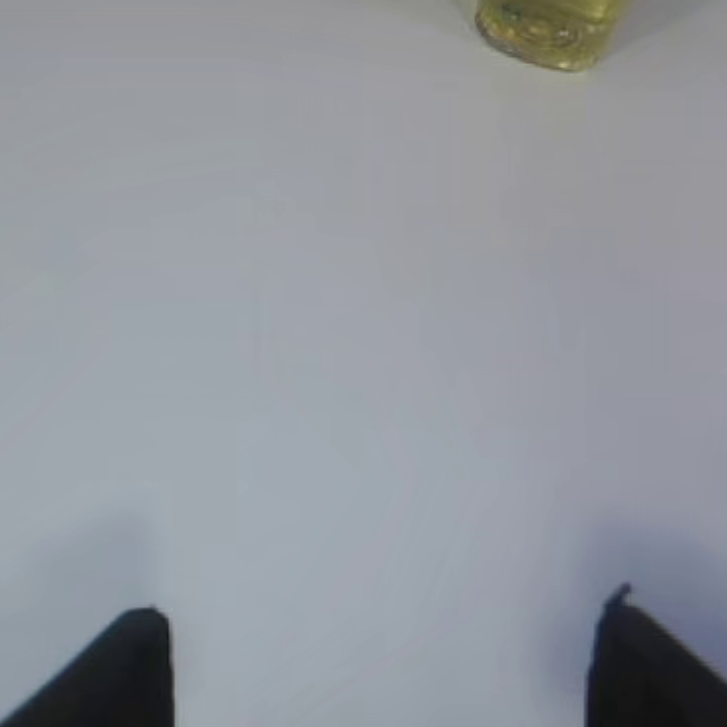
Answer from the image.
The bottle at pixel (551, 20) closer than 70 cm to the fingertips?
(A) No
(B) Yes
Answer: B
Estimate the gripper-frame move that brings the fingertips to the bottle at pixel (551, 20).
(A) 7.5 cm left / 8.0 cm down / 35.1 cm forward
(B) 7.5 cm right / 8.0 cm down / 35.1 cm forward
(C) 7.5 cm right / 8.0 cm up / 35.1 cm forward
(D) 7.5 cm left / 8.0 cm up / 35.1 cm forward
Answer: C
